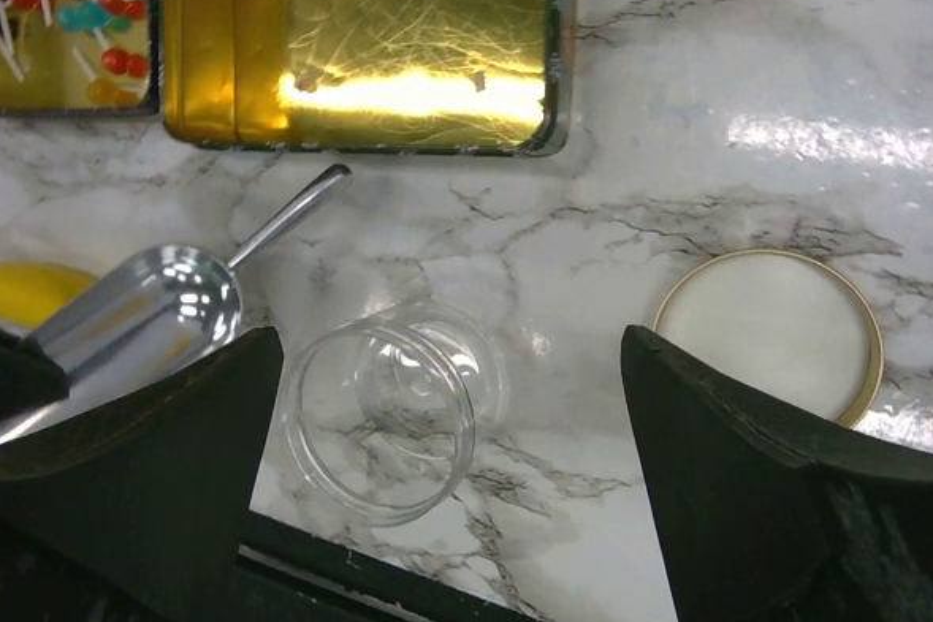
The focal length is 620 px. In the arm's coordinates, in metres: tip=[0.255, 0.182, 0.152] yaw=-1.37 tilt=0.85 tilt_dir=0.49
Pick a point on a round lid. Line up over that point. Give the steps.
Round lid: at (770, 317)
Spot straight below the gripper: (554, 280)
Offset right in the image ≈ 0.089 m
Offset up in the image ≈ -0.013 m
Image right, in the arm's axes = (cos(yaw), sin(yaw)) = (cos(-1.37), sin(-1.37)) = (0.199, -0.980)
Image up, in the arm's axes = (-sin(yaw), cos(yaw)) = (0.980, 0.199)
Move = offset right × image right + offset up × image up = 0.089 × (0.199, -0.980) + (-0.013) × (0.980, 0.199) = (0.005, -0.090) m
Target = tip + move = (0.255, 0.182) + (0.005, -0.090) = (0.260, 0.092) m
Length of the move = √(0.005² + (-0.090)²) = 0.090 m
Lined up already (within 0.02 m)? 0.090 ≥ 0.02, so no
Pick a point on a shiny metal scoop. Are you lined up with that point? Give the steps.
Shiny metal scoop: at (168, 309)
Spot straight below the gripper: (554, 280)
Offset right in the image ≈ -0.156 m
Offset up in the image ≈ -0.009 m
Image right, in the arm's axes = (cos(yaw), sin(yaw)) = (cos(-1.37), sin(-1.37)) = (0.199, -0.980)
Image up, in the arm's axes = (-sin(yaw), cos(yaw)) = (0.980, 0.199)
Move = offset right × image right + offset up × image up = -0.156 × (0.199, -0.980) + (-0.009) × (0.980, 0.199) = (-0.040, 0.151) m
Target = tip + move = (0.255, 0.182) + (-0.040, 0.151) = (0.215, 0.333) m
Length of the move = √((-0.040)² + 0.151²) = 0.156 m
Lined up (within 0.02 m)? 0.156 ≥ 0.02, so no
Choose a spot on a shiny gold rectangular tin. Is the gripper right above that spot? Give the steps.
Shiny gold rectangular tin: at (308, 34)
Spot straight below the gripper: (554, 280)
Offset right in the image ≈ -0.116 m
Offset up in the image ≈ 0.117 m
Image right, in the arm's axes = (cos(yaw), sin(yaw)) = (cos(-1.37), sin(-1.37)) = (0.199, -0.980)
Image up, in the arm's axes = (-sin(yaw), cos(yaw)) = (0.980, 0.199)
Move = offset right × image right + offset up × image up = -0.116 × (0.199, -0.980) + 0.117 × (0.980, 0.199) = (0.092, 0.137) m
Target = tip + move = (0.255, 0.182) + (0.092, 0.137) = (0.347, 0.319) m
Length of the move = √(0.092² + 0.137²) = 0.165 m
Lined up (within 0.02 m)? 0.165 ≥ 0.02, so no
